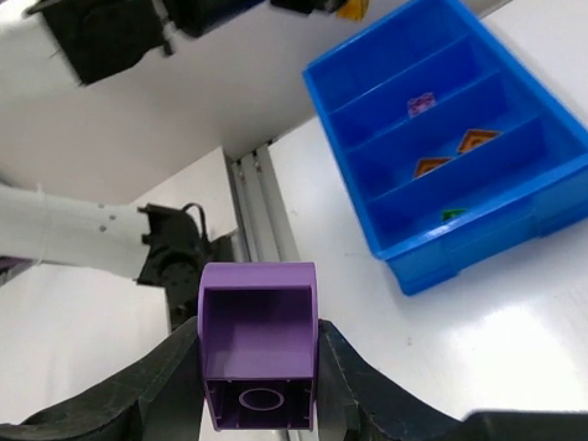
the tray at (498, 237) width, estimated: 197 millimeters
the tray at (498, 237) camera distance: 436 millimeters
